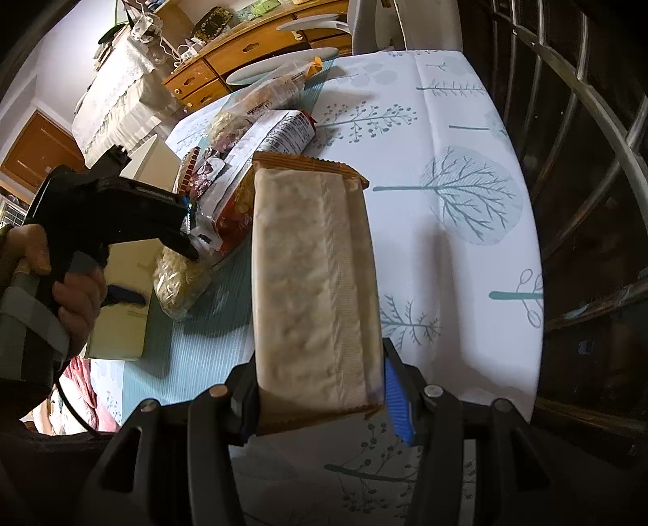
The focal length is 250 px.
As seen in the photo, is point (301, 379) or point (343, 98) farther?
point (343, 98)

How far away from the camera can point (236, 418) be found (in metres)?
0.069

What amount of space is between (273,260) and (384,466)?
0.157 meters

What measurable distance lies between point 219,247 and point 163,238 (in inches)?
2.21

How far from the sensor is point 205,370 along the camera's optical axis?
0.681ft

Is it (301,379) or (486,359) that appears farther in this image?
(486,359)

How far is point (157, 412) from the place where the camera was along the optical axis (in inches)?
2.37

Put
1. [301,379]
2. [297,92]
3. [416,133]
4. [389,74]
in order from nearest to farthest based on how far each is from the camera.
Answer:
[301,379]
[416,133]
[297,92]
[389,74]

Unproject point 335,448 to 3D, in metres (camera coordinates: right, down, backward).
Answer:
(0.008, 0.123, -0.150)

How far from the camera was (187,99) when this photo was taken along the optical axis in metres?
0.965

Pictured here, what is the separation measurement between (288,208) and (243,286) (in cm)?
13.0

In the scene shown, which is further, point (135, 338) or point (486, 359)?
point (135, 338)

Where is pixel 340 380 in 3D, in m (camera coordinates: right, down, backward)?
(0.006, 0.042, -0.095)

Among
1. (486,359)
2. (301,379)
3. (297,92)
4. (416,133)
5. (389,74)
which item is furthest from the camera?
(389,74)

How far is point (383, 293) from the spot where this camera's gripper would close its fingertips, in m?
0.065

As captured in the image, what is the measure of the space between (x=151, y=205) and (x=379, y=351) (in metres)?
0.185

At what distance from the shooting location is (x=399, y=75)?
24.2 centimetres

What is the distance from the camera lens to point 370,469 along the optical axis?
0.448 feet

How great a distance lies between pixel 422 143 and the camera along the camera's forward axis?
19.9cm

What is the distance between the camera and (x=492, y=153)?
6.70 inches

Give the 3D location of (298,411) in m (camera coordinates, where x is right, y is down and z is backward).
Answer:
(-0.011, 0.053, -0.088)

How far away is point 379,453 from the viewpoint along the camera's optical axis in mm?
139

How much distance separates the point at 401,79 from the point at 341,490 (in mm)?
448

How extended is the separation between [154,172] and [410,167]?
316mm

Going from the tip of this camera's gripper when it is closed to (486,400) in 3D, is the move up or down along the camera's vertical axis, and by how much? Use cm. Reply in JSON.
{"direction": "down", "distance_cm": 4.5}

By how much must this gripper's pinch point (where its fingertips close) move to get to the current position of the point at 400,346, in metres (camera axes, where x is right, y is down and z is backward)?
(0.050, 0.010, -0.029)

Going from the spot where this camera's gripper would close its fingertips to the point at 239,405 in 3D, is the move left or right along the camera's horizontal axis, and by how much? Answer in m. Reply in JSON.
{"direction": "left", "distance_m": 0.030}
